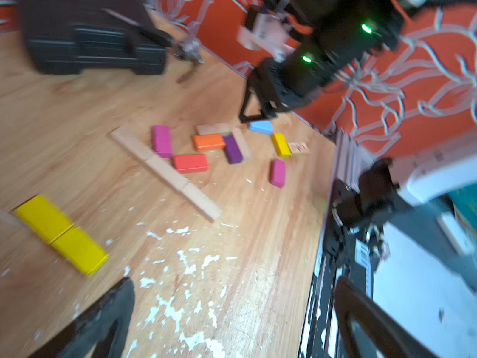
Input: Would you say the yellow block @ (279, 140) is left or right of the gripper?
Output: Right
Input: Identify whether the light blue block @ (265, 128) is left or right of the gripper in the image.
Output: Right
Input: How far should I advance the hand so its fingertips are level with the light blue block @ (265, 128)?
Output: 43.3 cm
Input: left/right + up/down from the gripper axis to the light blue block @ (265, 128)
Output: 7.8 cm right, then 4.7 cm down
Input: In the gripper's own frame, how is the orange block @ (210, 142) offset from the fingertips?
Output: 4.9 cm left, then 4.6 cm down, then 33.2 cm forward
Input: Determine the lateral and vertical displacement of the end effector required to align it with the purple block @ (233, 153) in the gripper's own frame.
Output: 0.1 cm left, then 6.9 cm down
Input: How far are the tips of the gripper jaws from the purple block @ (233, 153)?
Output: 33.8 cm
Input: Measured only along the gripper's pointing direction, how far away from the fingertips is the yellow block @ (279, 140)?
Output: 41.3 cm
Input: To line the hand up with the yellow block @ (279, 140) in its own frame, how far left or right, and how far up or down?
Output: 11.2 cm right, then 7.0 cm down
